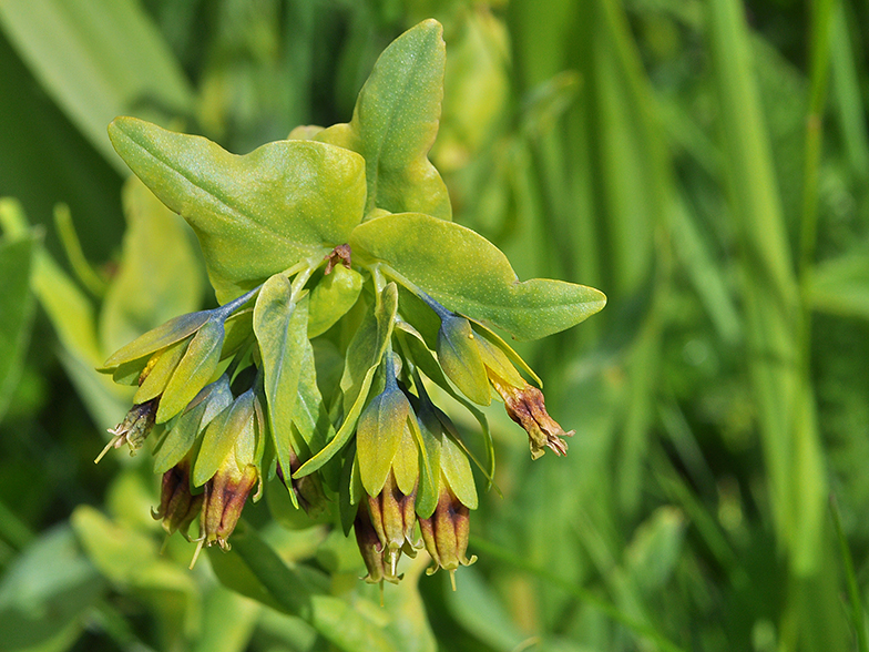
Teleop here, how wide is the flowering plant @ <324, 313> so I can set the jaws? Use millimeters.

38

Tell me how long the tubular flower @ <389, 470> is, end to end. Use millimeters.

15

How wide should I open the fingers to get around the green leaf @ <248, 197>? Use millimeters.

12

